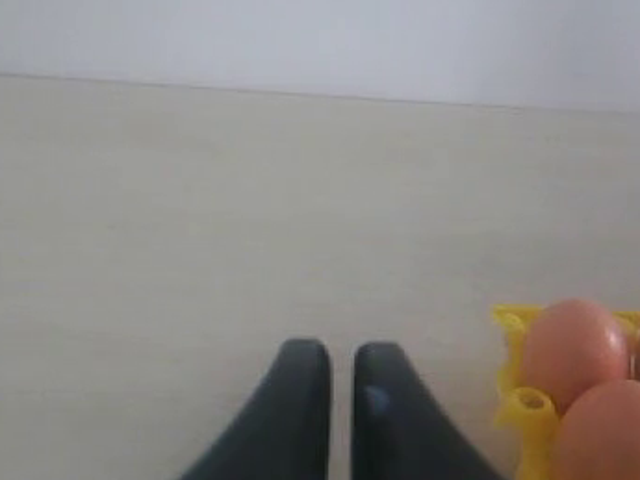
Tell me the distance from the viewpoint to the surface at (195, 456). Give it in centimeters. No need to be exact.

~33 centimeters

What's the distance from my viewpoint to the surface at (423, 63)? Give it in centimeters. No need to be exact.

~62 centimeters

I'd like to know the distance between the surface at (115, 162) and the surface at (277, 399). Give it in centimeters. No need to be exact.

~44 centimeters

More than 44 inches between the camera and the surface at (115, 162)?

nope

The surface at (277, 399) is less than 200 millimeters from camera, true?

yep

